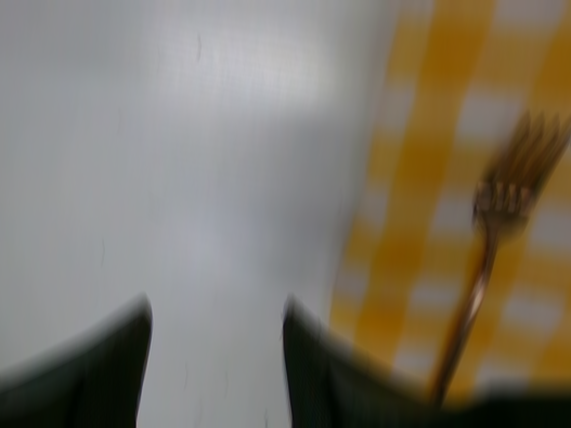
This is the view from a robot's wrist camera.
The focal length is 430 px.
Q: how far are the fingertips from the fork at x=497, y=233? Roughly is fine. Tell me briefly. Around 7 in to the fork at x=497, y=233.
